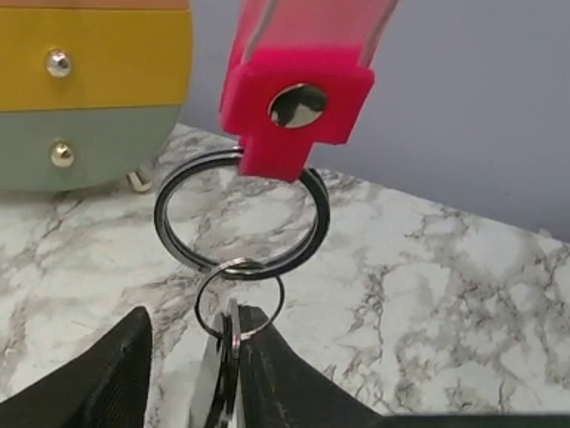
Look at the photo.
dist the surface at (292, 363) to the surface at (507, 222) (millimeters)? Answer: 618mm
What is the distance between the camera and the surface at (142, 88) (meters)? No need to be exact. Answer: 0.49m
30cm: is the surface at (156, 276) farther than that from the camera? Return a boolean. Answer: true
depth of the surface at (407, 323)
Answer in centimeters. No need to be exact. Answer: 46cm
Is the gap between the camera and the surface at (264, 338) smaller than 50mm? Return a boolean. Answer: false
